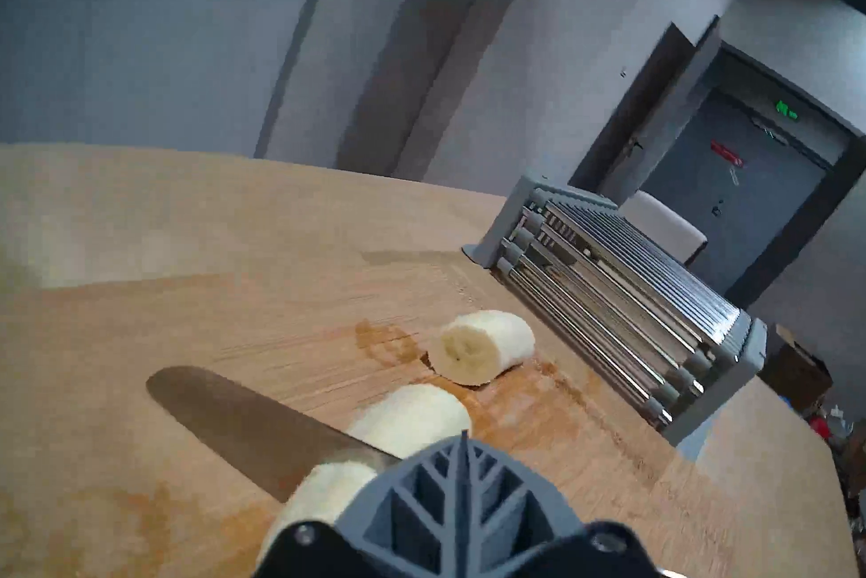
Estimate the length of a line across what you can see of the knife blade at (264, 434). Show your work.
Actual span: about 2.5 cm
Endpoints: (245, 476), (280, 402)
Apparent span = sqrt((280 - 245)^2 + (476 - 402)^2) = 82 px
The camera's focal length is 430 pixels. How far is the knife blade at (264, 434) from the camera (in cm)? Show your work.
Depth = focal length * actual span / apparent span = 430 * 2.5 / 82 = 13.1 cm
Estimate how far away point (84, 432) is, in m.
0.11
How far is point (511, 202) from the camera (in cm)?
35.8
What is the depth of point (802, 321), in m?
3.15
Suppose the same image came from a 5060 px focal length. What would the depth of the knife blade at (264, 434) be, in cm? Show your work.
Depth = focal length * actual span / apparent span = 5060 * 2.5 / 82 = 154.3 cm
